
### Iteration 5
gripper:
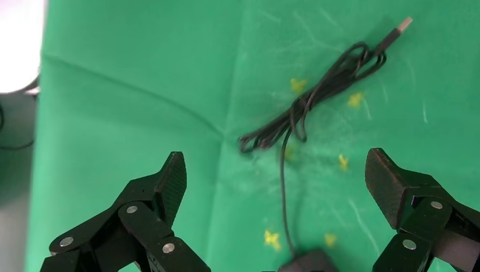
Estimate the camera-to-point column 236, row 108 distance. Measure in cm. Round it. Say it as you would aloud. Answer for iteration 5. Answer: twenty-six centimetres

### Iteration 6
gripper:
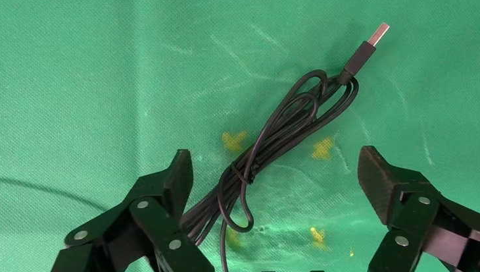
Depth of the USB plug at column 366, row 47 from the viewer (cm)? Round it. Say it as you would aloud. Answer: fifteen centimetres
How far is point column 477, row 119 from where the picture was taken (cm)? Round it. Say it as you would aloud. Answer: seventeen centimetres

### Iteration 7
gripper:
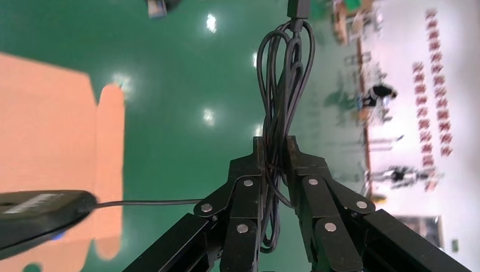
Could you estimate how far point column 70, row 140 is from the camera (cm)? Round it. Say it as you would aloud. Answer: forty-nine centimetres
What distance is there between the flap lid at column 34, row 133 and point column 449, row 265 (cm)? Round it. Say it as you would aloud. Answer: fifty-two centimetres
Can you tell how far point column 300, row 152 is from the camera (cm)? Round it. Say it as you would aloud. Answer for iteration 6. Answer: eighteen centimetres

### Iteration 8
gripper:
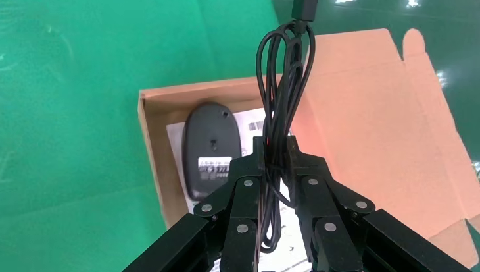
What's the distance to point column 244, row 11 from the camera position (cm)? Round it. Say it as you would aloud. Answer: forty-one centimetres
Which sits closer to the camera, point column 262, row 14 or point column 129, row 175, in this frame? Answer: point column 129, row 175
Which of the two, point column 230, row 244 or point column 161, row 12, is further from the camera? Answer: point column 161, row 12
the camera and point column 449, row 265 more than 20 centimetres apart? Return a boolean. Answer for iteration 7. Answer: false
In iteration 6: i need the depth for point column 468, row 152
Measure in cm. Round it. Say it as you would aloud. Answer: eighteen centimetres
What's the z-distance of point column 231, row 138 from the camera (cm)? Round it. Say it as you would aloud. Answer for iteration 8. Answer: thirty-one centimetres
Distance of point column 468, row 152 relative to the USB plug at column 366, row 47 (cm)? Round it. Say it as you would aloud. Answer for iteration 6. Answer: ten centimetres
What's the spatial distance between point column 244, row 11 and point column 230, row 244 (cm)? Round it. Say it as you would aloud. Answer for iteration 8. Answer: thirty-eight centimetres
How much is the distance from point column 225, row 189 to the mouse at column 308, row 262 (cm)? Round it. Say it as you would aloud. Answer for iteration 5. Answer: eleven centimetres
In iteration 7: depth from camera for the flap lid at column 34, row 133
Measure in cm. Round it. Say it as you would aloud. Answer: forty-four centimetres
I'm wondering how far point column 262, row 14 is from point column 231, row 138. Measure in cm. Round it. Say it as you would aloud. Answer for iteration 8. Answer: twenty-one centimetres
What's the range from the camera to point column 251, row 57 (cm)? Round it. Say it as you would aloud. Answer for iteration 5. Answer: twenty-six centimetres
